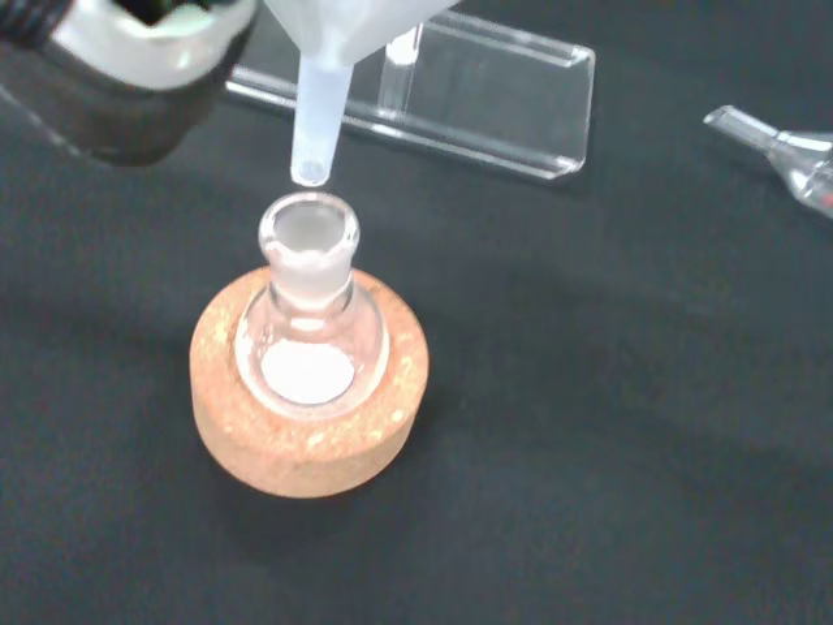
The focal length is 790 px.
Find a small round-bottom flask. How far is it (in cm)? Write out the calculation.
Pixel: (310, 341)
Endpoints: (239, 326), (365, 291)
Span in the image = √((365 - 239)² + (326 - 291)²) = 131 px
Actual span ≈ 4.3 cm
Depth = focal length · actual span / span in the image = 790 · 4.3 / 131 = 25.9 cm
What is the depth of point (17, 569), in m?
0.24
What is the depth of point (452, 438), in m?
0.29
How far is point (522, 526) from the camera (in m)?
0.27
